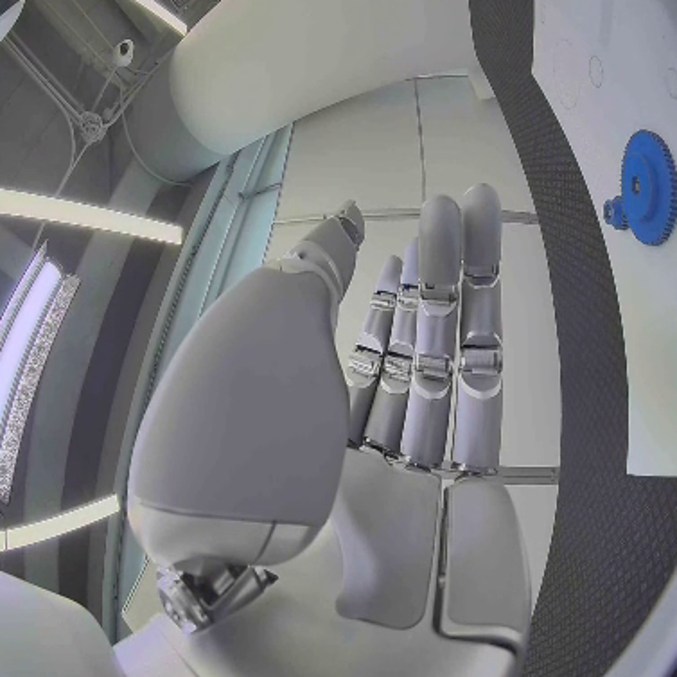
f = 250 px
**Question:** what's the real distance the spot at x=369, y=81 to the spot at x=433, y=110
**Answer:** 44.5cm.

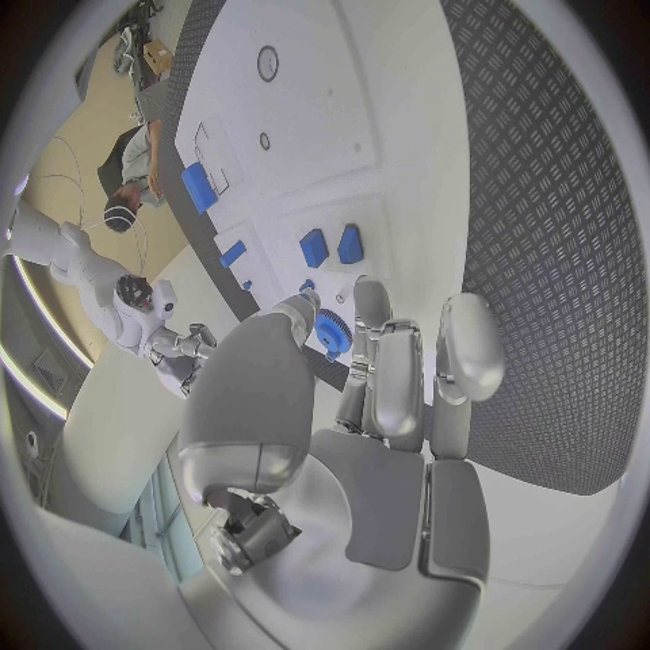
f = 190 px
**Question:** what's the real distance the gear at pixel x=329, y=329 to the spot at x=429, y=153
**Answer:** 18.4cm.

